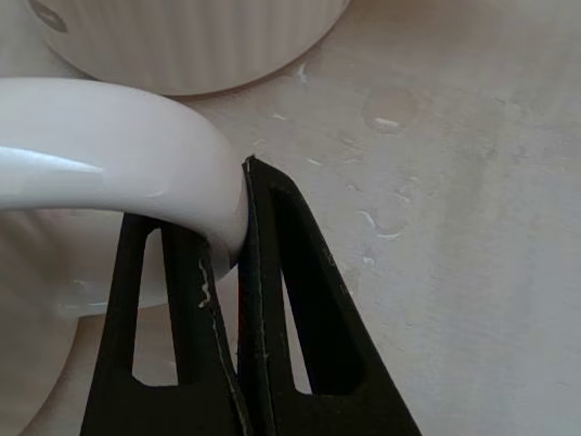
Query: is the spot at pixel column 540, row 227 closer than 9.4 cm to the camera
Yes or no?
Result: No.
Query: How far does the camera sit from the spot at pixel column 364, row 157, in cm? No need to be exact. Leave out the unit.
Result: 16
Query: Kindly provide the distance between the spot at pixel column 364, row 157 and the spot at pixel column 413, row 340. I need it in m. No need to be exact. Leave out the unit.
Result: 0.04
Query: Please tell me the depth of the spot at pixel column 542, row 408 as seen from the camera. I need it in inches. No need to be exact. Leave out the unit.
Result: 6
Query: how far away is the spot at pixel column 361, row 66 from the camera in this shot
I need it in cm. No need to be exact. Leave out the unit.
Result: 17
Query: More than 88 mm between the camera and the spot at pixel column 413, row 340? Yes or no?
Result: Yes.
